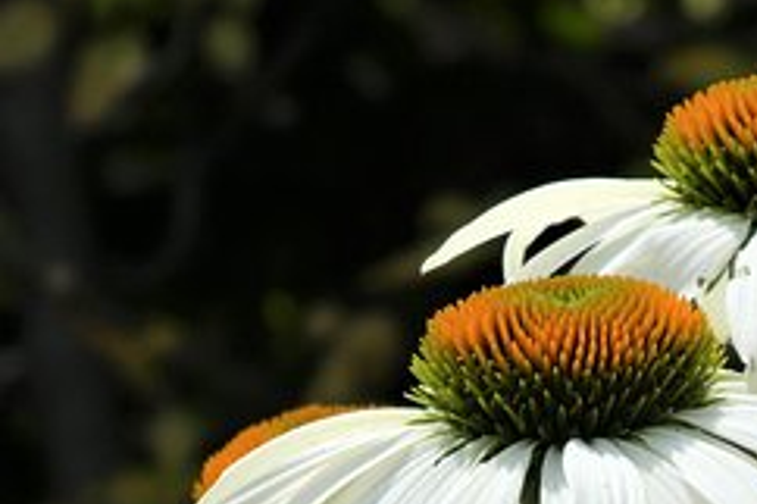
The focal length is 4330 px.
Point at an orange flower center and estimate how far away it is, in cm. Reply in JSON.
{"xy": [564, 358], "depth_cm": 46.2}
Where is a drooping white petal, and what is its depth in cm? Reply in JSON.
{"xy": [276, 486], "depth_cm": 44.8}
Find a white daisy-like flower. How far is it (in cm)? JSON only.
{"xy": [552, 474], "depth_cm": 45.1}
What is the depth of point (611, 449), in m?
0.45
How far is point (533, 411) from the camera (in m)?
0.46
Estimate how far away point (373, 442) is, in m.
0.46
